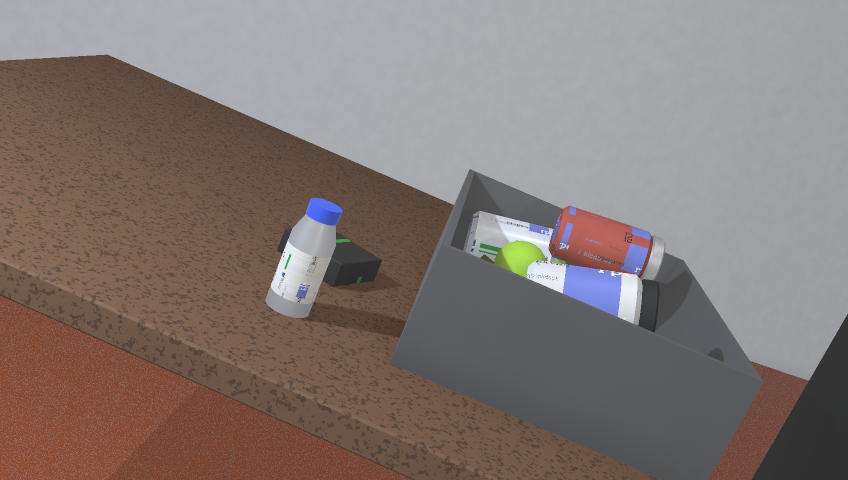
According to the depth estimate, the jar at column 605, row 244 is 100.9 centimeters from the camera.
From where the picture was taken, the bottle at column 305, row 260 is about 78.9 centimeters away.
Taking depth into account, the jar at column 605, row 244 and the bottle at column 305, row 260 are 38.0 centimeters apart.
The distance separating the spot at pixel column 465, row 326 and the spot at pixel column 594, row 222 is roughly 29.8 centimeters.
